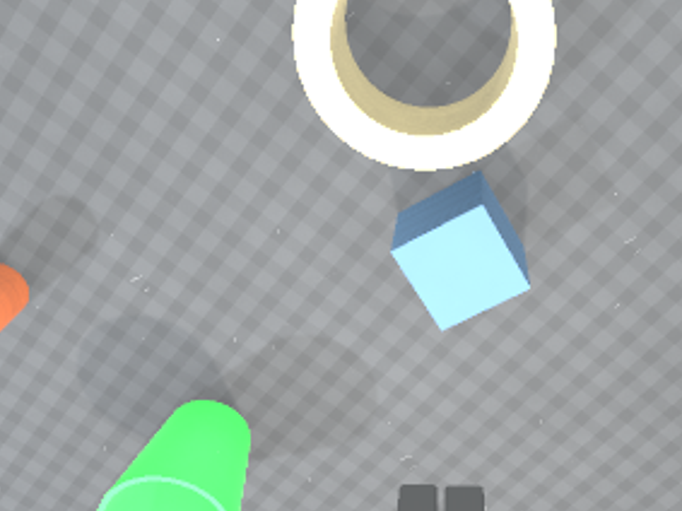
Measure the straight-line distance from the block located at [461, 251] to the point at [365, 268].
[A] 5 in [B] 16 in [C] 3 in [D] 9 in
[C] 3 in
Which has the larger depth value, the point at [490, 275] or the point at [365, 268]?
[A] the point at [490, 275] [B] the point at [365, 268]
[B] the point at [365, 268]
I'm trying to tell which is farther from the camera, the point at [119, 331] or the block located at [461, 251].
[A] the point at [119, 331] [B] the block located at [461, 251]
[A] the point at [119, 331]
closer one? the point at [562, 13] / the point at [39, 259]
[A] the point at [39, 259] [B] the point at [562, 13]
[B] the point at [562, 13]
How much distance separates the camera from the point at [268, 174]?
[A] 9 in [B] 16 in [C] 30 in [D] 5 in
[B] 16 in
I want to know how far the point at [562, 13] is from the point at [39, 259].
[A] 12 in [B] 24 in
[A] 12 in
